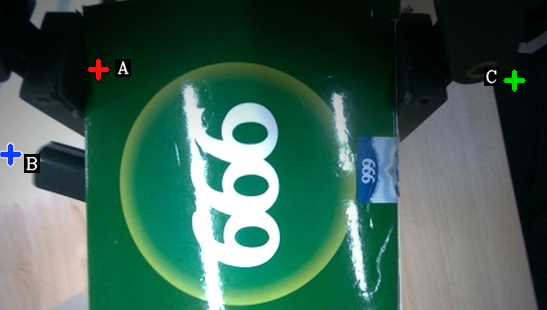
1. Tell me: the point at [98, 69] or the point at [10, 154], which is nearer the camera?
point at [98, 69]
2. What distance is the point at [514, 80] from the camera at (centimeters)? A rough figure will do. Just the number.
28
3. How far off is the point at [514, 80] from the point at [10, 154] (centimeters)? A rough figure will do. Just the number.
49
